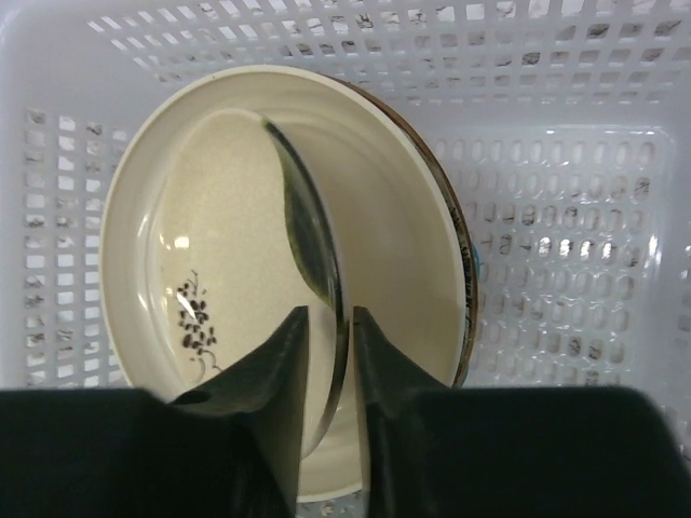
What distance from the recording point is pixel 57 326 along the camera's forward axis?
0.743 feet

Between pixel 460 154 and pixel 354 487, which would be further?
pixel 460 154

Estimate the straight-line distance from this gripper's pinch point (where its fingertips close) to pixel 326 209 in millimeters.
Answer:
41

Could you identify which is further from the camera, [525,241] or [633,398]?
[525,241]

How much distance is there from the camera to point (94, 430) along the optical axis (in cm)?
3.4

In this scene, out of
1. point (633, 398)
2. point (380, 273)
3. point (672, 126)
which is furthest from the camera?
point (672, 126)

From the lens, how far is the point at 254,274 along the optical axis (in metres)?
0.202

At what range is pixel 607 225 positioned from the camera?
205 mm

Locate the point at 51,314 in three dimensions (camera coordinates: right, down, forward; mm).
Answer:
(-158, 28, 223)

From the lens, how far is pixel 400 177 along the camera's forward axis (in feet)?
0.527

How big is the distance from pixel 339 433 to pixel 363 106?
0.460 ft

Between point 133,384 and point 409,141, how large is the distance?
0.194m

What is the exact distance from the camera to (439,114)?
22.4 cm

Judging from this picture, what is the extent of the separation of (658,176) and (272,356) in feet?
0.652

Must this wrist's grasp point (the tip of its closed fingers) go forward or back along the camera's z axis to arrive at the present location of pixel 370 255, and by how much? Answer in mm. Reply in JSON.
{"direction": "forward", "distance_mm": 21}

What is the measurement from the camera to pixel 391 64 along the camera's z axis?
0.617 ft

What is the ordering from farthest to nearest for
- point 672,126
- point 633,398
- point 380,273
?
point 672,126
point 380,273
point 633,398

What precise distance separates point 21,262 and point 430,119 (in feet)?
0.728

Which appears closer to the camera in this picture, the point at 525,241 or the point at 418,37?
the point at 418,37

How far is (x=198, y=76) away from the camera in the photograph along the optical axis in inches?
8.73

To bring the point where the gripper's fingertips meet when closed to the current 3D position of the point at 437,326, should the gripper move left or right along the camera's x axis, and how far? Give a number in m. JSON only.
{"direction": "right", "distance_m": 0.040}

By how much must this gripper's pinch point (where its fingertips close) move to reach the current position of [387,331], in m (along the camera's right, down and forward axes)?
(0.022, 0.009, 0.022)

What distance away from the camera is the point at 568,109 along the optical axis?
0.653 ft

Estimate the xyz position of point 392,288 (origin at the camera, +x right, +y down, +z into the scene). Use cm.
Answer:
(1.7, 1.1, 16.8)

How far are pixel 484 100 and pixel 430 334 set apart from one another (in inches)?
4.70

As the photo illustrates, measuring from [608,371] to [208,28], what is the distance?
0.247 metres

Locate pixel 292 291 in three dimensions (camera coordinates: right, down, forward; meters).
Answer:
(-0.026, 0.014, 0.194)
